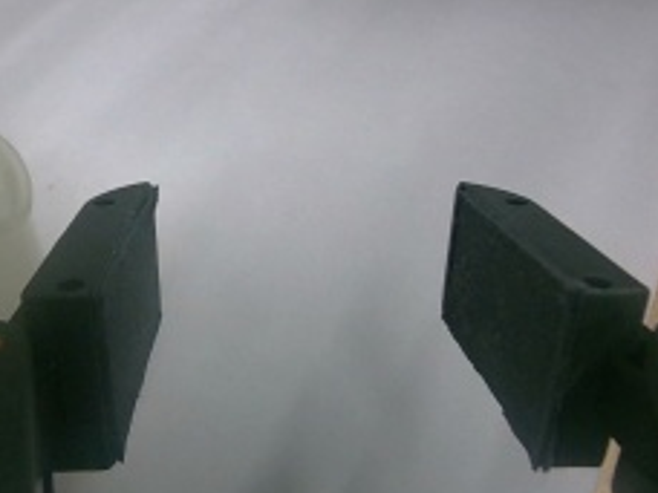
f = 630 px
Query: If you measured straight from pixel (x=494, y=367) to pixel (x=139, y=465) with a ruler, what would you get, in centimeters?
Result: 7.8
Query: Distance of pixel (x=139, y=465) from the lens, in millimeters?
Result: 129
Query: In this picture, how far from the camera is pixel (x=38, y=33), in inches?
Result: 8.8
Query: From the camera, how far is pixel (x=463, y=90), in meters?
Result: 0.213
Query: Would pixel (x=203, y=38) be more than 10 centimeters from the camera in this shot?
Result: yes
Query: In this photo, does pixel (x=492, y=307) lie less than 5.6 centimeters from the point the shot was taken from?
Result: no
